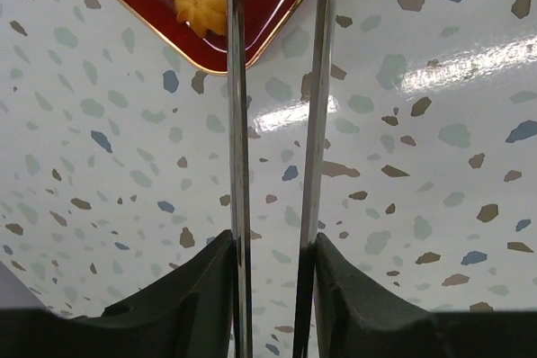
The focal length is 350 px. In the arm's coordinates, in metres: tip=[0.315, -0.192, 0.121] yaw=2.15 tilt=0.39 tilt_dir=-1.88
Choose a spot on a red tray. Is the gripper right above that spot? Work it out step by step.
Red tray: pixel (270, 4)
Spot straight below the gripper: (316, 143)
Gap right in the picture ≈ -0.030 m
Gap up in the picture ≈ 0.080 m
Picture right, in the arm's axes = (cos(yaw), sin(yaw)) = (cos(2.15), sin(2.15)) = (-0.547, 0.837)
Picture up, in the arm's axes = (-sin(yaw), cos(yaw)) = (-0.837, -0.547)
Move = gap right × picture right + gap up × picture up = -0.030 × (-0.547, 0.837) + 0.080 × (-0.837, -0.547) = (-0.051, -0.069) m
New position = tip + move = (0.315, -0.192) + (-0.051, -0.069) = (0.264, -0.261) m
Length of the move = √((-0.051)² + (-0.069)²) = 0.086 m
Lined up (within 0.02 m)? 0.086 ≥ 0.02, so no
